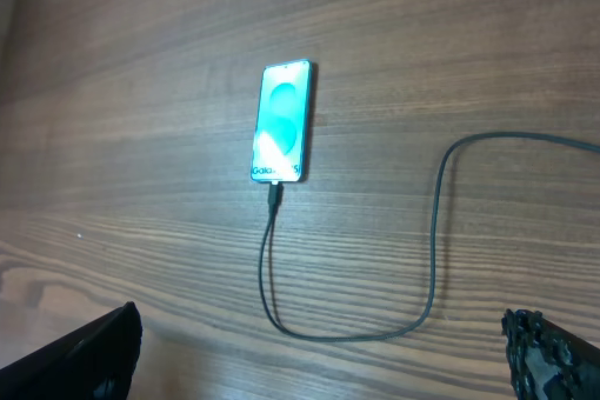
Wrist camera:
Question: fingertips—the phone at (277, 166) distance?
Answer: Around 13.8 inches, I'd say.

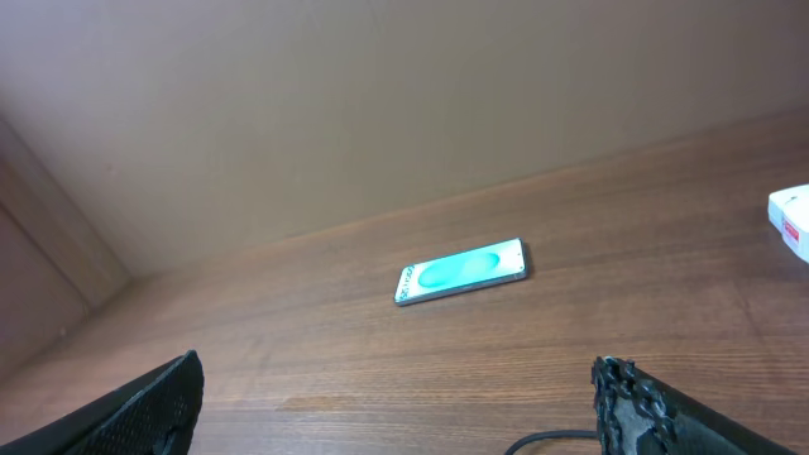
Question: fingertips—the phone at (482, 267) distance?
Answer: Around 14.0 inches, I'd say.

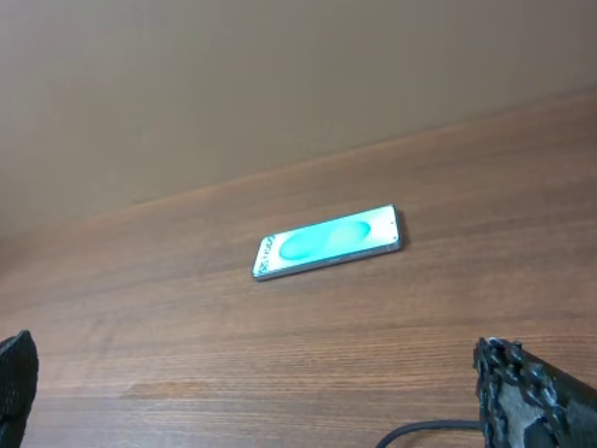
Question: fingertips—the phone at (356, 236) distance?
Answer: Around 13.9 inches, I'd say.

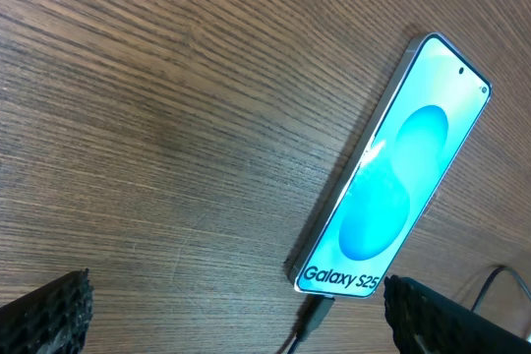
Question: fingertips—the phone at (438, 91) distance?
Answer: Around 5.5 inches, I'd say.

